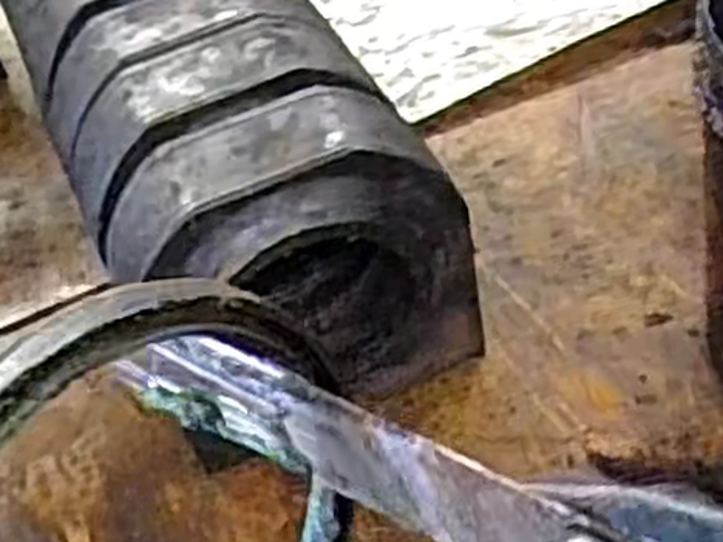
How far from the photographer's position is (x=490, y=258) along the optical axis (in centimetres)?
116.2

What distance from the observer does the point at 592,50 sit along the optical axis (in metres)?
1.358

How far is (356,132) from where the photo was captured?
34.50 inches

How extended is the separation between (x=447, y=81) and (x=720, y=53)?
63.3 cm

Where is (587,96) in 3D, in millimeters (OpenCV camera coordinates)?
(271, -209, 1325)

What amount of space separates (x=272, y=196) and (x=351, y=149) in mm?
72

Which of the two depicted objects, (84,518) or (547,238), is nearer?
(84,518)

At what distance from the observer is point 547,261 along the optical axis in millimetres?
1156

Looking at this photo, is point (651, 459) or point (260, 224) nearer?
point (260, 224)

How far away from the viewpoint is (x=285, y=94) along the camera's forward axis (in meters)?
0.934

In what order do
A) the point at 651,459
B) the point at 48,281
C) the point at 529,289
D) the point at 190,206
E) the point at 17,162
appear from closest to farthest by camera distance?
1. the point at 190,206
2. the point at 651,459
3. the point at 529,289
4. the point at 48,281
5. the point at 17,162

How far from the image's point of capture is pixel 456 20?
1.452 meters

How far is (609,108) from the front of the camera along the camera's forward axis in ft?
4.299

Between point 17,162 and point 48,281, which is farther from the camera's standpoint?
point 17,162

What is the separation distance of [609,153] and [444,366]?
1.187 ft

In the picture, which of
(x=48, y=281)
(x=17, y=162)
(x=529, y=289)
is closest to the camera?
(x=529, y=289)

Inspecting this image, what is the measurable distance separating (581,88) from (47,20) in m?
0.614

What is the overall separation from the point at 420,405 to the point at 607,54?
0.560 metres

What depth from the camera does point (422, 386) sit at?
1038mm

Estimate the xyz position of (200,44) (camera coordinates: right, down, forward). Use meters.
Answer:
(-0.138, -0.195, 0.974)

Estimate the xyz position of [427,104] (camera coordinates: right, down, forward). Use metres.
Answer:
(0.079, -0.200, 1.339)

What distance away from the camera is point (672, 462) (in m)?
0.984

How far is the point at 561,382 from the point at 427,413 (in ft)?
0.467
